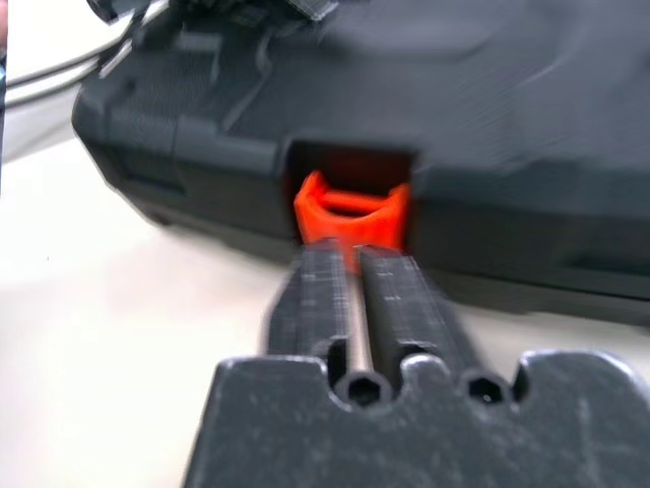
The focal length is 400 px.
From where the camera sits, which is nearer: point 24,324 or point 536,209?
point 536,209

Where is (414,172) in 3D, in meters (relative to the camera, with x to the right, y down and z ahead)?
(0.023, -0.017, 0.100)

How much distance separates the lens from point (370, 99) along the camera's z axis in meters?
0.12

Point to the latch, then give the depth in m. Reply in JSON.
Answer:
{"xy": [349, 208], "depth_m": 0.112}

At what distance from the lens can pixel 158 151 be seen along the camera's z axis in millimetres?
126

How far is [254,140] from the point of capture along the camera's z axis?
0.11 m

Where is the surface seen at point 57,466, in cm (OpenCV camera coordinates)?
(-8.5, 7.2, 12.6)

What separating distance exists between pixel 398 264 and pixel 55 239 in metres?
0.18

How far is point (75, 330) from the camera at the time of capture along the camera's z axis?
0.510 feet

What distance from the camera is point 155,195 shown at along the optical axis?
145 millimetres

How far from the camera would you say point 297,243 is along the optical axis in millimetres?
133

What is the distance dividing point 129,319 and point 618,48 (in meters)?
0.19

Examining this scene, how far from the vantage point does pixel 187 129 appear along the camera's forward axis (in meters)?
0.12

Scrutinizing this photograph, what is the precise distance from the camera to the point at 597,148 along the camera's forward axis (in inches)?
3.67

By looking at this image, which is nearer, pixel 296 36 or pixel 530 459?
pixel 530 459

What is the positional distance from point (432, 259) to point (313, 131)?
4.9 cm

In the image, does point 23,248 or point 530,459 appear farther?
point 23,248

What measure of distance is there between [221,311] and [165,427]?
43 mm
